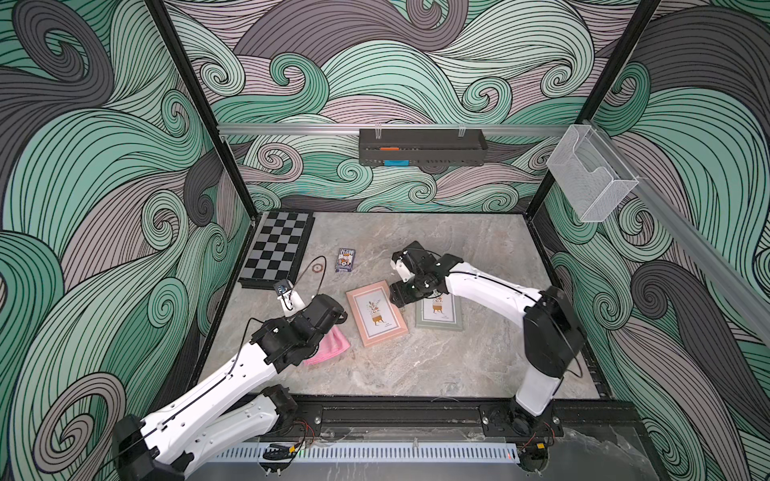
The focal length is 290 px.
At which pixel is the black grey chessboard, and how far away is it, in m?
(280, 236), 1.110 m
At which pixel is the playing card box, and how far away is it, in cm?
(344, 263), 105.1 cm
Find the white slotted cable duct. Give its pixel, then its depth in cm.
(241, 454), 70.7 cm
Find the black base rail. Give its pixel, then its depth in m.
(310, 417), 0.746 m
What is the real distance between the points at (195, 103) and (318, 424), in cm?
98.5
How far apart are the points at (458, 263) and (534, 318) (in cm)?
19.8
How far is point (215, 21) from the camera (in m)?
0.759
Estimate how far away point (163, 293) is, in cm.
75.7
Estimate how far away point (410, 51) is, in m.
0.811
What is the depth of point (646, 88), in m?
0.743
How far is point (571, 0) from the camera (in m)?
0.728
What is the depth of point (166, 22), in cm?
74.1
